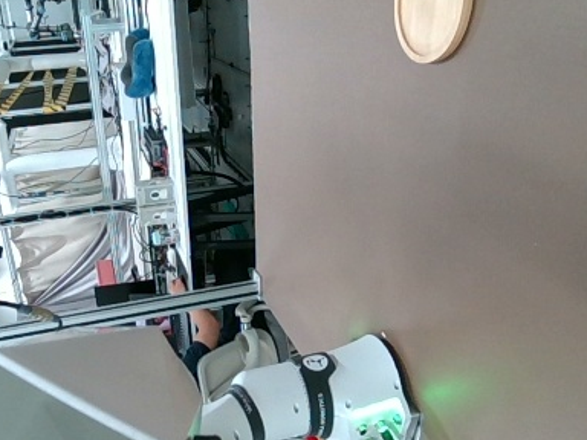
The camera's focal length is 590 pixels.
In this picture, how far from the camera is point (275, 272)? Looks like 152.1cm.
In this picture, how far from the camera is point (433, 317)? Looks like 83.7cm.
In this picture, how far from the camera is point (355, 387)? Looks like 92.5cm.
